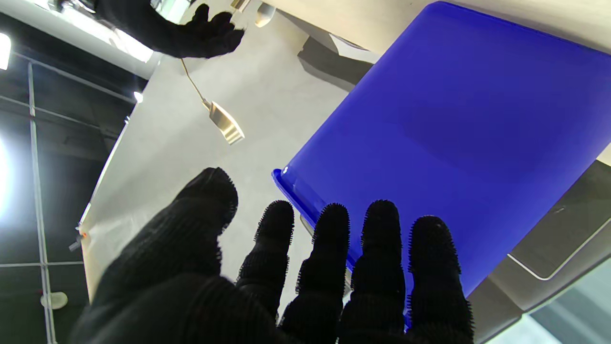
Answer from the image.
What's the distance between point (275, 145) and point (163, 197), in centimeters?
Roughly 45.5 centimeters in a straight line.
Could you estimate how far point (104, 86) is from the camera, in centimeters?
Depth: 498.6 centimeters.
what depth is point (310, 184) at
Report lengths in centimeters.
Roughly 28.3 centimeters.
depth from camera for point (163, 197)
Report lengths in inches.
About 35.2 inches.
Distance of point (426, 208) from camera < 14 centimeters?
No
